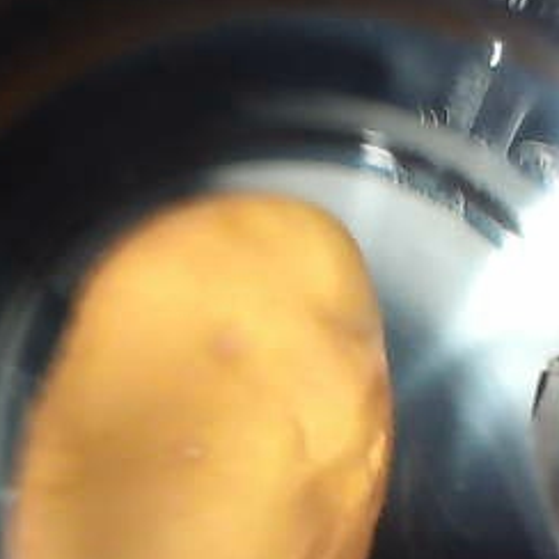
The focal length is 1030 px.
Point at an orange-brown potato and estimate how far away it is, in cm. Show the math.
Position in the image: (205, 434)
Edges: (19, 446), (385, 492)
Apparent size = sqrt((385 - 19)**2 + (492 - 446)**2) = 369 px
Physical size ~ 5.7 cm
Depth = focal length * physical size / apparent size = 1030 * 5.7 / 369 = 15.9 cm
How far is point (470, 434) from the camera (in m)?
0.227
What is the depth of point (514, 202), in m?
0.233
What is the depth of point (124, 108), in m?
0.227
